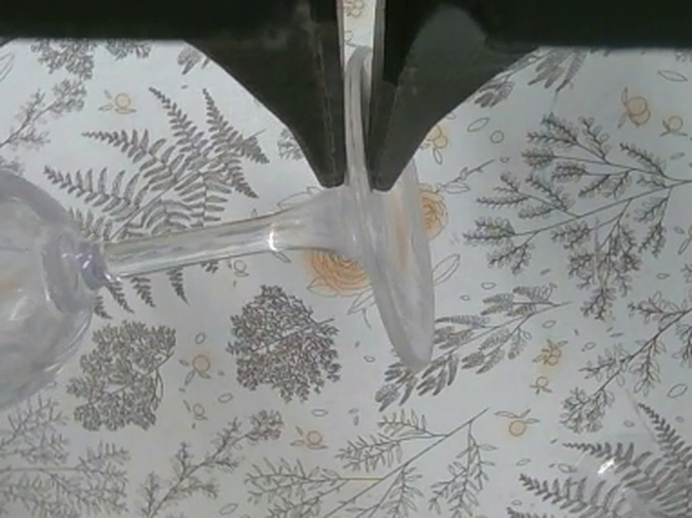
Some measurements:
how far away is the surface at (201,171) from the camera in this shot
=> 36.6cm
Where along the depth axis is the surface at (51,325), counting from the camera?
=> 16.7cm
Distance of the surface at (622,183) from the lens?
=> 34.9cm
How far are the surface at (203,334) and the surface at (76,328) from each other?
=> 20.2cm
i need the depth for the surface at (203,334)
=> 37.6cm
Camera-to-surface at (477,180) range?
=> 35.4cm
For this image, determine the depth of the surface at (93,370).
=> 38.4cm
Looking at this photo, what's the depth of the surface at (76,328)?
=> 17.5cm
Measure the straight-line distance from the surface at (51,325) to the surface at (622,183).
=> 28.0cm
